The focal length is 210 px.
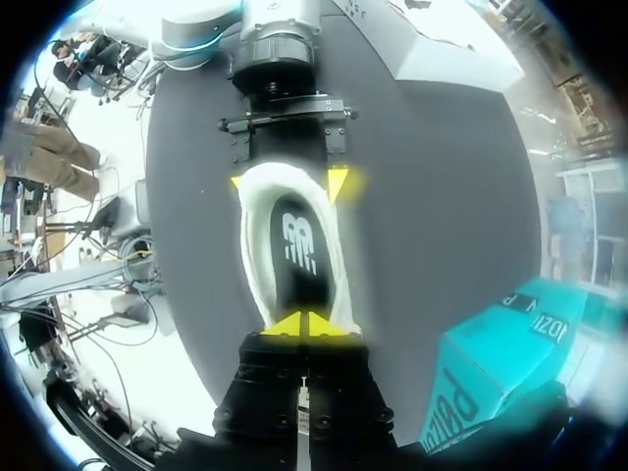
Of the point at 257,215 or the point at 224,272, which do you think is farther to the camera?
the point at 224,272

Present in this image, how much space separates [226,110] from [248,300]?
0.26 meters

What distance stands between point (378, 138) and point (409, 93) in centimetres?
10.3

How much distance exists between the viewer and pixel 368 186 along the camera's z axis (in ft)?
0.75

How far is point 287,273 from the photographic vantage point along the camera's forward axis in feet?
0.66

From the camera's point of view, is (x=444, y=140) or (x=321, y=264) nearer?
(x=321, y=264)

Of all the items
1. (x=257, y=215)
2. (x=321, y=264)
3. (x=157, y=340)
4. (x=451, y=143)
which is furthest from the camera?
(x=157, y=340)

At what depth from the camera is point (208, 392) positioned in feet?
0.86

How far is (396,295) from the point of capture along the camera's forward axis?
233mm

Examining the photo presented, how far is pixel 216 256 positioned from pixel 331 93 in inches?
10.13

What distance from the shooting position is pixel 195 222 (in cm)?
24.1

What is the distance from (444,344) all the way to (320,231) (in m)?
0.24

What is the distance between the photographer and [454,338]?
0.21 m

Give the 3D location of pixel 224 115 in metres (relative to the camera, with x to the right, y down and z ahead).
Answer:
(-0.114, -0.167, 0.231)

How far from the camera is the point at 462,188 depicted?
0.721 feet

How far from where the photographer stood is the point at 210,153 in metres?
0.23

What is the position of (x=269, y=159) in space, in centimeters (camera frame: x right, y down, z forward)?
(-4.6, -9.3, 23.1)
